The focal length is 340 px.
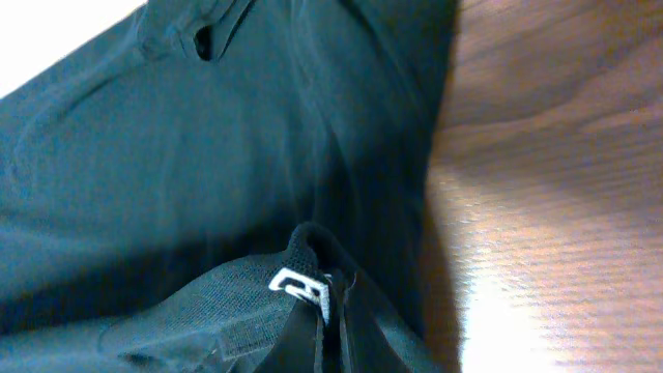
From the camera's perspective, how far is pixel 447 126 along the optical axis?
0.180 m

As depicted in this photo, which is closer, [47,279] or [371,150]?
[371,150]

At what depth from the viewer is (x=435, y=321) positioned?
0.178 meters

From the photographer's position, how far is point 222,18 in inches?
9.11

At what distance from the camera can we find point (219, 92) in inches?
9.45

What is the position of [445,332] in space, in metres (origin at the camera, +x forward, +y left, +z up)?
(0.175, -0.062, -0.077)

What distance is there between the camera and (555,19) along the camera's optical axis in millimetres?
161

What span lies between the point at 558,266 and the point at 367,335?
0.137 metres

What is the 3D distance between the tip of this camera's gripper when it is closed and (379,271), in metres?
0.090

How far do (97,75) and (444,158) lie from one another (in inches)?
11.54

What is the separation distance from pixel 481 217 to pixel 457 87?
69mm

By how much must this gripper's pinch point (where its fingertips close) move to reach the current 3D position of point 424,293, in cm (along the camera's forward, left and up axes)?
(8.6, -5.2, -2.4)

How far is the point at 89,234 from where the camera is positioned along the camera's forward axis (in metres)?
0.296

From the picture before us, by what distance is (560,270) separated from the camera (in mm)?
156

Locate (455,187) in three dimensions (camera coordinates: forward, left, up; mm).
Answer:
(177, -67, -1)

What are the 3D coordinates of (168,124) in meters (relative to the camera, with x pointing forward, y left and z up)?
(0.262, 0.125, 0.047)

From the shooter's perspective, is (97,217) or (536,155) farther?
(97,217)

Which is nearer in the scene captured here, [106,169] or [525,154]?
[525,154]

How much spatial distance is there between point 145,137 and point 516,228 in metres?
0.271

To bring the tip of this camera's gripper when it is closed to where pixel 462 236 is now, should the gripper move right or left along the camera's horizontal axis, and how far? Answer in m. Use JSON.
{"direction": "right", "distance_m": 0.070}

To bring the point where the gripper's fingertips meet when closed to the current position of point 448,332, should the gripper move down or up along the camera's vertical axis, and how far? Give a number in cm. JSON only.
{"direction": "down", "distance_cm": 4.2}

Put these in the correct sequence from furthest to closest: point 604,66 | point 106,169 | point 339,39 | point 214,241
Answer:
point 106,169 > point 214,241 > point 339,39 > point 604,66

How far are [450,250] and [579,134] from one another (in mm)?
81

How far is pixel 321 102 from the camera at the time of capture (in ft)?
0.644

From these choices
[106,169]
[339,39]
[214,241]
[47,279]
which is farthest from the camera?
[47,279]

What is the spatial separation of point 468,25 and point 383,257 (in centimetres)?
13.1

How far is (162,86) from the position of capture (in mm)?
264
